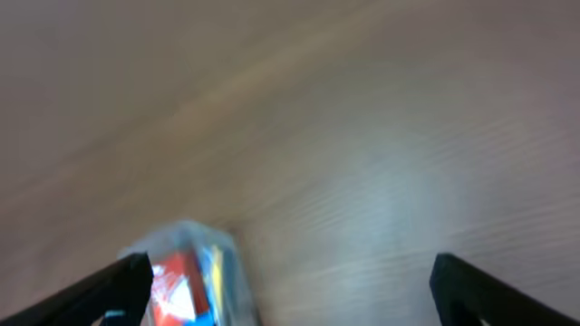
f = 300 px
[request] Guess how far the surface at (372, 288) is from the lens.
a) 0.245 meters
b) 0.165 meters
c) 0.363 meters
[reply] c) 0.363 meters
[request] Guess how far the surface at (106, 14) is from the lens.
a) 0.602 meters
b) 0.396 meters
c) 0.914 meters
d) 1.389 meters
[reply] b) 0.396 meters
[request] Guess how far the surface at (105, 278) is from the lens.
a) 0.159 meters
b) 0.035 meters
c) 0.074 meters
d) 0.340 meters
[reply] c) 0.074 meters
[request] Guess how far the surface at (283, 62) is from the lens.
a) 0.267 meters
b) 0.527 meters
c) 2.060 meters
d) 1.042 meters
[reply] b) 0.527 meters
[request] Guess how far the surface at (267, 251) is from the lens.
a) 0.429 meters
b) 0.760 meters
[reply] a) 0.429 meters
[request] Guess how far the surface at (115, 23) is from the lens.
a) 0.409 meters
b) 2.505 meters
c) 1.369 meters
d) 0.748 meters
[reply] a) 0.409 meters
